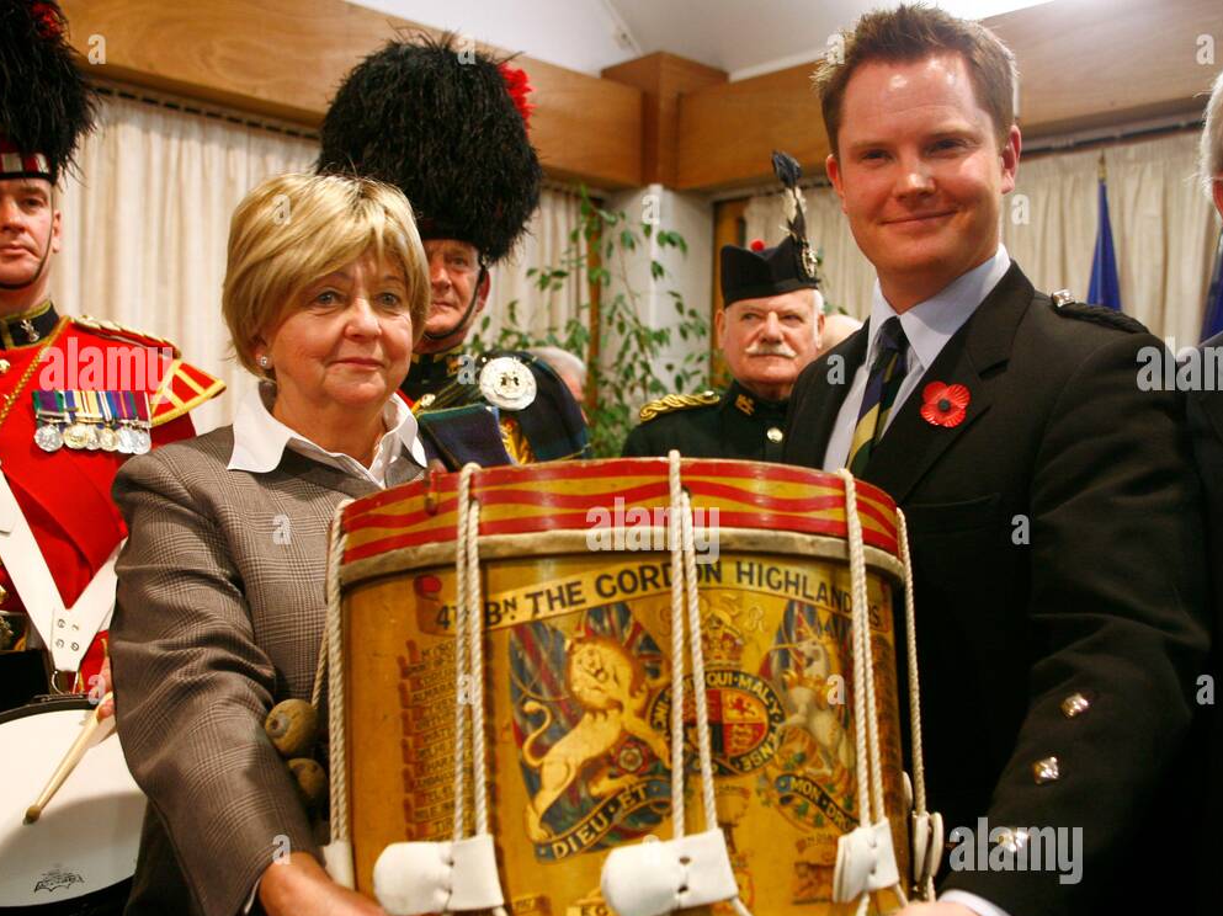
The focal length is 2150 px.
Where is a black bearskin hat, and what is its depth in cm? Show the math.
Location: (440, 139)
Opposite edges: (357, 65), (530, 217)
Span in the image = sqrt((530 - 357)^2 + (217 - 65)^2) = 230 px
Real span: about 30.5 cm
Distance from the camera = focal length * real span / span in the image = 2150 * 30.5 / 230 = 285.1 cm
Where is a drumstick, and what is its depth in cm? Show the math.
Location: (74, 757)
Opposite edges: (26, 824), (112, 693)
Span in the image = sqrt((112 - 26)^2 + (824 - 693)^2) = 157 px
Real span: about 14.9 cm
Distance from the camera = focal length * real span / span in the image = 2150 * 14.9 / 157 = 204.0 cm
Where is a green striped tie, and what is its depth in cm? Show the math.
Location: (878, 393)
Opposite edges: (855, 475), (902, 319)
Span in the image = sqrt((902 - 855)^2 + (475 - 319)^2) = 163 px
Real span: about 13.6 cm
Distance from the camera = focal length * real span / span in the image = 2150 * 13.6 / 163 = 179.4 cm
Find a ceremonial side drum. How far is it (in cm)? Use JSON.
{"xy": [618, 741], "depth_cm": 136.5}
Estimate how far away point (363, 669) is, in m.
1.445
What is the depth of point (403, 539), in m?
1.416
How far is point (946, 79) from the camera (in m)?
1.737
